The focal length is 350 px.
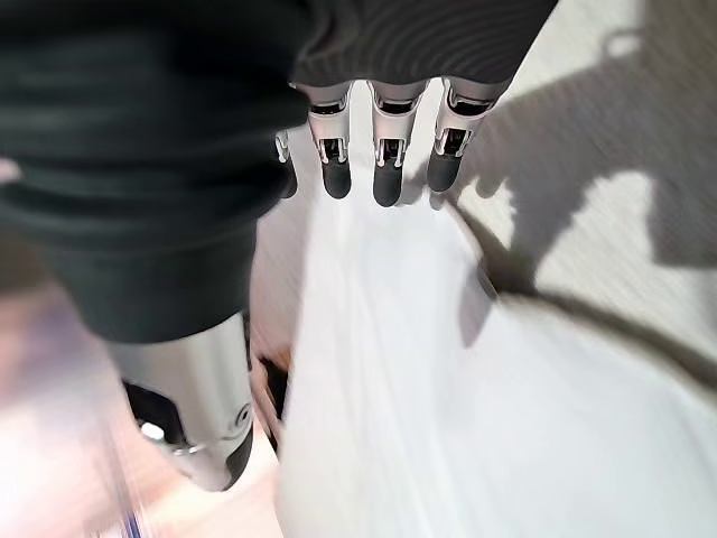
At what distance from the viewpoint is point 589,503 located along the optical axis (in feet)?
0.532

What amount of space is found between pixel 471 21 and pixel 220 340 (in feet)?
0.247

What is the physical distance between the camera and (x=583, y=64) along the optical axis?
0.391ft

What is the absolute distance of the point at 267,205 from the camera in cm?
5.9

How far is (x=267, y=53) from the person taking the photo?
0.162 ft

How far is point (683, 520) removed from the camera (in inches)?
5.19

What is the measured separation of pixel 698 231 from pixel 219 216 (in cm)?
14.1

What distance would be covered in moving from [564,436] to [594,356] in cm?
4.6

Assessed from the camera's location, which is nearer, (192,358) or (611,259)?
(192,358)

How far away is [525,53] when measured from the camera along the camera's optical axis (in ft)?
0.262

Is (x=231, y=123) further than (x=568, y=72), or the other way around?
(x=568, y=72)

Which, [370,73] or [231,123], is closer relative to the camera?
[231,123]

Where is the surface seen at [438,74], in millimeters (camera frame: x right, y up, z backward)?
(22, 48, -81)

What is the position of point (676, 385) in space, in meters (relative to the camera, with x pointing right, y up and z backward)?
(0.118, -0.035, -0.124)

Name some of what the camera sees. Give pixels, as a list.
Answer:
- sheet [583, 404]
- blanket [448, 426]

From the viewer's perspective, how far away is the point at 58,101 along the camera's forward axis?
0.131 feet

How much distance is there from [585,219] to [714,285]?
4.3 cm

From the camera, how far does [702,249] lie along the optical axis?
109 millimetres
